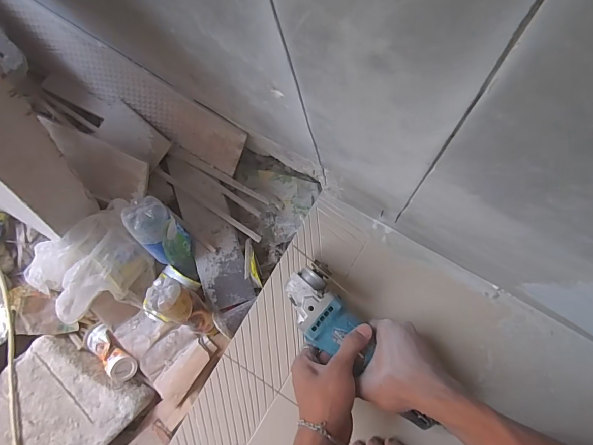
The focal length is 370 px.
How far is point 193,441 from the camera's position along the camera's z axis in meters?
0.54

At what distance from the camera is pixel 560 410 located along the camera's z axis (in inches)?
18.37

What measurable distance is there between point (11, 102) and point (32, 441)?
0.52 meters

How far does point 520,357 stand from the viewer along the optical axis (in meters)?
0.49

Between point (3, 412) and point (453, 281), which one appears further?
point (3, 412)

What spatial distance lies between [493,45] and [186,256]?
52.5cm

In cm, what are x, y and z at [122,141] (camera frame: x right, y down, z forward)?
(-27.4, -12.7, 58.3)

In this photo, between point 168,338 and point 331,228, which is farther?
point 168,338

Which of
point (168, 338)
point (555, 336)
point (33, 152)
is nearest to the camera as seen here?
point (33, 152)

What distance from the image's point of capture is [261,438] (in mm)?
521

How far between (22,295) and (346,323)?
530mm

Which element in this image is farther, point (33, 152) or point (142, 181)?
point (142, 181)

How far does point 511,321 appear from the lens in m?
0.49

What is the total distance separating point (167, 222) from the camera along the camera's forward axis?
1.752 feet

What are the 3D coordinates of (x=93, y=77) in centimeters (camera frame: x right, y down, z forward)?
(-30.7, -21.9, 56.3)

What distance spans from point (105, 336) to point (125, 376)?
74 millimetres

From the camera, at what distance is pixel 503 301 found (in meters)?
0.50

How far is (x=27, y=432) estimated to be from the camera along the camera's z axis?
56.6 cm

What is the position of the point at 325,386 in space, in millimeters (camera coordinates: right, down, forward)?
(32, 181, 398)

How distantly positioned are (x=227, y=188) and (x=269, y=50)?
1.331 feet

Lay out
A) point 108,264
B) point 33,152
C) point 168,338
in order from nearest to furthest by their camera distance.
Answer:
point 33,152
point 108,264
point 168,338

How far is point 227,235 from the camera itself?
2.021ft

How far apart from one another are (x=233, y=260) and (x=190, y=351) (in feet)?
0.54
